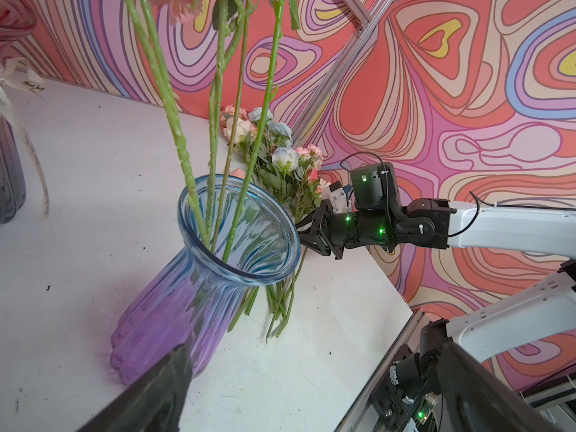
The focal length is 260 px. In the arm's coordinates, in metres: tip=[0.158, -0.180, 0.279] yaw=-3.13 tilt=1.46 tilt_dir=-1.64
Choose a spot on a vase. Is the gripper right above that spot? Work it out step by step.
Vase: at (184, 307)
Spot straight below the gripper: below the picture
Gap right in the picture: about -0.032 m
Gap up in the picture: about 0.087 m
Picture right, in the arm's axes = (cos(yaw), sin(yaw)) = (cos(-3.13), sin(-3.13)) = (-1.000, -0.012)
Picture up, in the arm's axes = (-sin(yaw), cos(yaw)) = (0.012, -1.000)
Move = gap right * picture right + gap up * picture up = -0.032 * (-1.000, -0.012) + 0.087 * (0.012, -1.000) = (0.033, -0.087) m
Goal = tip + move = (0.158, -0.180) + (0.033, -0.087) = (0.191, -0.267) m
Distance to move = sqrt(0.033^2 + (-0.087)^2) = 0.093 m
Lined up (within 0.02 m)? 0.093 >= 0.02, so no
